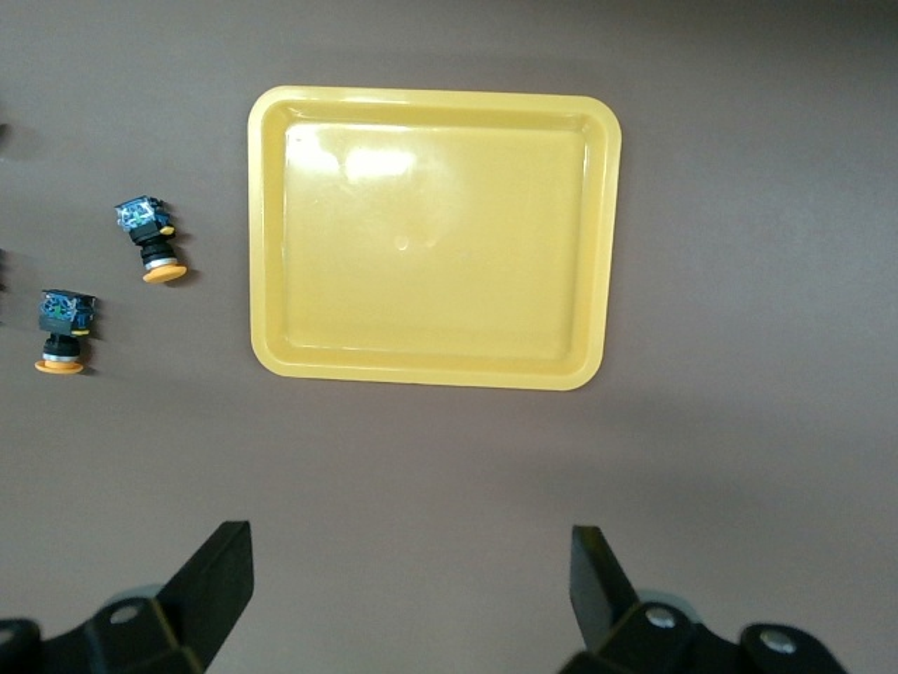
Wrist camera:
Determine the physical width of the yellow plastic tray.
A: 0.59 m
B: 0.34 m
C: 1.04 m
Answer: B: 0.34 m
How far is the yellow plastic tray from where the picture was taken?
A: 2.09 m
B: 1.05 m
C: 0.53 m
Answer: C: 0.53 m
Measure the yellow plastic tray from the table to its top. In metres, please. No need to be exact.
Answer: 0.03 m
